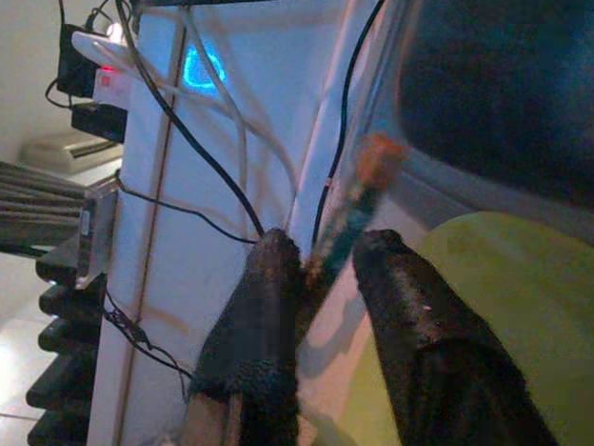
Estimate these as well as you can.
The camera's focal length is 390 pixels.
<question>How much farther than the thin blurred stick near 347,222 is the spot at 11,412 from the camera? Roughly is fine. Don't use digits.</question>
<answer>Six hundred eight millimetres</answer>
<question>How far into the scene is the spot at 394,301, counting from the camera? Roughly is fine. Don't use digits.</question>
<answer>Seventy-three millimetres</answer>
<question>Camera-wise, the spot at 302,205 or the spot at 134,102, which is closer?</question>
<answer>The spot at 134,102</answer>
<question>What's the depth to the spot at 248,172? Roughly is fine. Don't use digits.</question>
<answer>Four hundred thirty-eight millimetres</answer>
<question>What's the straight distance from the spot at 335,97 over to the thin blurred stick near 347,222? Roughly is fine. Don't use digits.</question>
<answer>Three hundred fifty millimetres</answer>
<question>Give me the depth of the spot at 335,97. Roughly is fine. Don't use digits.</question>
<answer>Four hundred fourteen millimetres</answer>
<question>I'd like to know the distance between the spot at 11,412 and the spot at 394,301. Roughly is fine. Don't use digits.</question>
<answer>Eight hundred ninety millimetres</answer>
